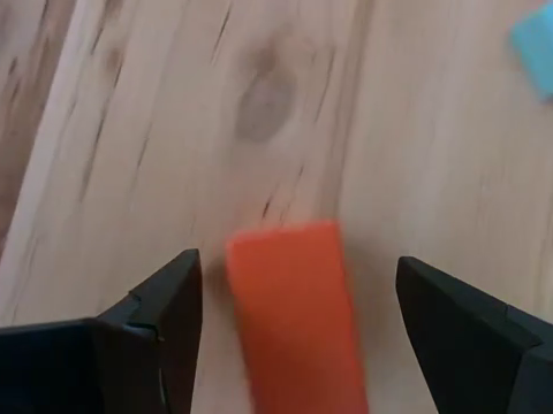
Measured from the camera, the closer of the spot at pixel [279, 191] and the red block located at [295, 316] is the red block located at [295, 316].
The spot at pixel [419, 257] sits 122 mm from the camera.
Judging by eye, the spot at pixel [432, 101] is 126 mm from the camera.
The spot at pixel [287, 33] appears at a camera distance of 126 mm.
The picture puts the spot at pixel [82, 182] at a depth of 116 mm.
The distance from the camera to the spot at pixel [232, 369] comes out to 115 mm.
